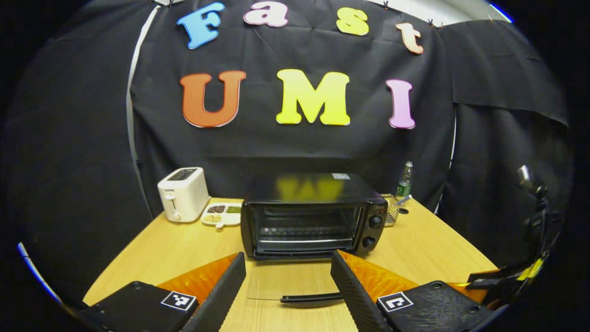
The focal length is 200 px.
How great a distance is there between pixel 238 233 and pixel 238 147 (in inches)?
18.22

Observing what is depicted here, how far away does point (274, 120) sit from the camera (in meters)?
0.88

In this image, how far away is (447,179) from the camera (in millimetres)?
954

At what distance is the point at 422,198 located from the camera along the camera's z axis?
0.99 metres

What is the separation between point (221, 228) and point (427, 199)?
115.2cm

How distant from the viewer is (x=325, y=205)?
0.41m

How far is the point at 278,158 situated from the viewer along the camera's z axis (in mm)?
887

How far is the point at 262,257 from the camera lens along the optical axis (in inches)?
16.87

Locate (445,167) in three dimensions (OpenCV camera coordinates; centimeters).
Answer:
(93.5, 0.2, 94.0)

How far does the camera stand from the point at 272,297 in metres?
0.33

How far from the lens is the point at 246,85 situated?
0.82 m

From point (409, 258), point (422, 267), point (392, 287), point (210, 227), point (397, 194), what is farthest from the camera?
point (397, 194)

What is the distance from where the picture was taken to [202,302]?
0.211ft

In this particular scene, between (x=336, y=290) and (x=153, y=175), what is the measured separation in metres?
0.98

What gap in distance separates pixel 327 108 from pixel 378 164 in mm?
410

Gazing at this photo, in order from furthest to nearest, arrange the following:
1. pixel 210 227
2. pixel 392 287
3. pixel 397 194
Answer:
pixel 397 194, pixel 210 227, pixel 392 287

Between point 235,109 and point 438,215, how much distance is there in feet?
4.64

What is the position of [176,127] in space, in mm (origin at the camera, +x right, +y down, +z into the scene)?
(-567, -216, 786)

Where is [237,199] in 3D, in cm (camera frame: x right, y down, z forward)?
(-25.6, 16.7, 82.1)

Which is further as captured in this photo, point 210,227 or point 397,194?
point 397,194

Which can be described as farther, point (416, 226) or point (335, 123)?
point (335, 123)

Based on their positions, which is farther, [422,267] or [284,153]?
[284,153]

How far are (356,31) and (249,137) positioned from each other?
2.967 feet
